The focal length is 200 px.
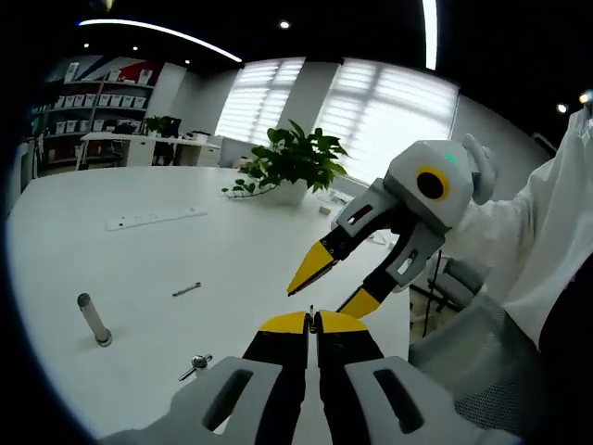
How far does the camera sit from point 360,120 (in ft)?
7.276

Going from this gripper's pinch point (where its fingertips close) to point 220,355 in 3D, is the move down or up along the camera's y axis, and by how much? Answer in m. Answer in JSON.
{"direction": "down", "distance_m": 0.089}

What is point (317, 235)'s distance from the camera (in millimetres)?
630

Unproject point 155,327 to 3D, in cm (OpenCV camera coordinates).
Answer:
(-18.6, 12.2, 15.8)

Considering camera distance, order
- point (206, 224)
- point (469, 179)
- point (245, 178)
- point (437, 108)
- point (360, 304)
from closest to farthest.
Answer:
point (469, 179), point (360, 304), point (206, 224), point (245, 178), point (437, 108)

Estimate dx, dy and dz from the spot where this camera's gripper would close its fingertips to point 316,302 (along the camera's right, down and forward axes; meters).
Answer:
(0.009, 0.075, 0.210)

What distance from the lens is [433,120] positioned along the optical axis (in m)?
1.797

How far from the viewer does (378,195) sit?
169mm

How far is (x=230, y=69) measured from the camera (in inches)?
125.28

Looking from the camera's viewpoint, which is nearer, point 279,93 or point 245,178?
point 245,178

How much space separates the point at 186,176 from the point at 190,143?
246.4 cm

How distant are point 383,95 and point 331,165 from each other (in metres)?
2.112

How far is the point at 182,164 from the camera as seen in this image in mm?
2798

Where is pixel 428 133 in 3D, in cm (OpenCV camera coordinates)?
(144.4, -112.0, 186.5)

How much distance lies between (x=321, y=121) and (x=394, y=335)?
2715mm

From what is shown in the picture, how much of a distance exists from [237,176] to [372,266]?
0.903m

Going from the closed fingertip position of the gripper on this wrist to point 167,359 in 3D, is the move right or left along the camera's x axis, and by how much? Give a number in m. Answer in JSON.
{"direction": "left", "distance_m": 0.157}

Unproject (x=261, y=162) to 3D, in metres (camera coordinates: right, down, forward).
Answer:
(-0.193, -0.259, 0.754)

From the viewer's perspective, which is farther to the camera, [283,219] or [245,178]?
[245,178]

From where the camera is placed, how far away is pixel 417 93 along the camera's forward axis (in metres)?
1.800

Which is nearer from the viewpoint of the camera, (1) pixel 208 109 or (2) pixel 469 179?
(2) pixel 469 179

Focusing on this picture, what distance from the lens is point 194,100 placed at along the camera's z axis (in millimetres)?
3806

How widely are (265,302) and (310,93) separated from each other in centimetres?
297.9

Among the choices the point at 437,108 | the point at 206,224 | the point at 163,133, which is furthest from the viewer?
the point at 163,133

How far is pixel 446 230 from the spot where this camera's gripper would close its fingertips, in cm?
12.6

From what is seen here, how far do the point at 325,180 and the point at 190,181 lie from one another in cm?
59.2

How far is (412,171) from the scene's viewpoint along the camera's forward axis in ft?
0.414
